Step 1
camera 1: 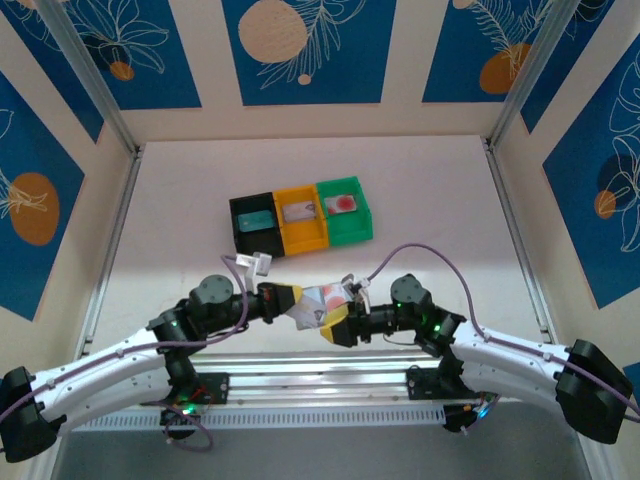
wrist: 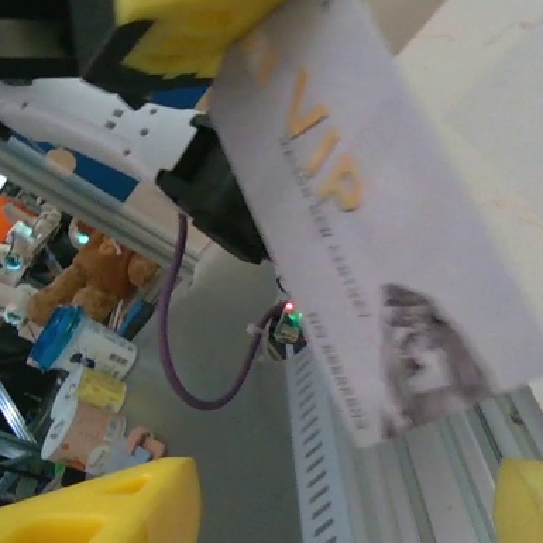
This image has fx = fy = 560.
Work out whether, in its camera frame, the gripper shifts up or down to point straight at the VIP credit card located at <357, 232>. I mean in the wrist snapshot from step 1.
Up in the wrist-cam view.
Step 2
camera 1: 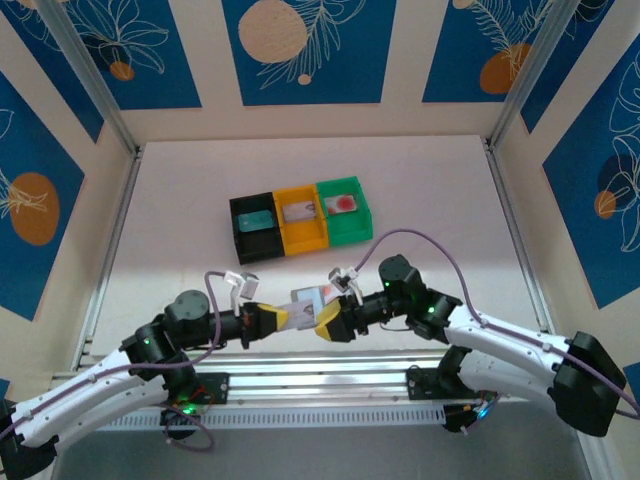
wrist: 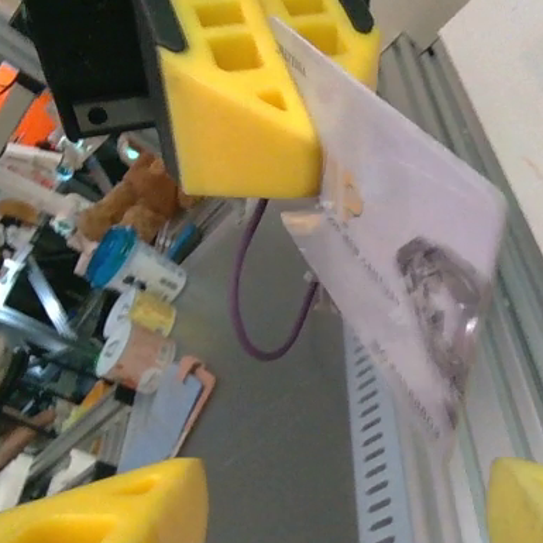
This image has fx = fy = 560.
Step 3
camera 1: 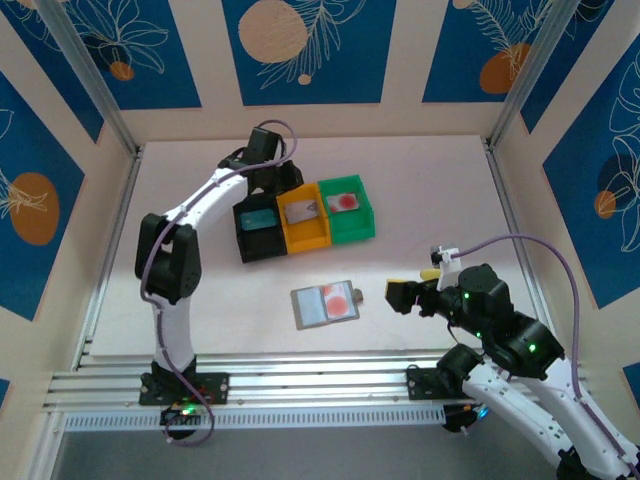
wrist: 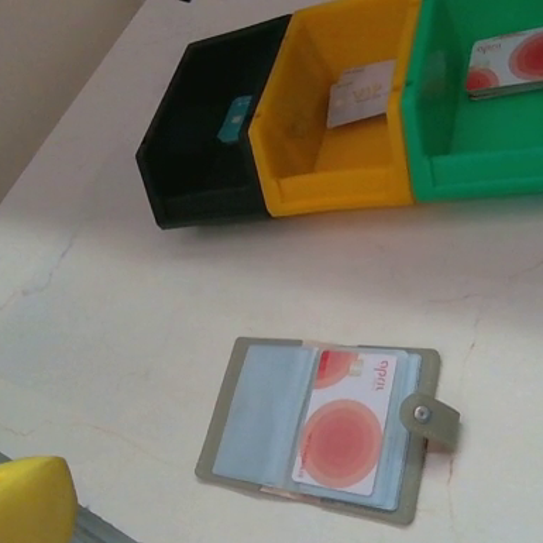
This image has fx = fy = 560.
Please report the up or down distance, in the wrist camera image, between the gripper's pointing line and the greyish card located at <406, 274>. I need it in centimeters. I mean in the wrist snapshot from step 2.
A correction of 3.4 cm up.
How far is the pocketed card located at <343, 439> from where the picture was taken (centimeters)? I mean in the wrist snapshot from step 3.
Approximately 33.4 cm.
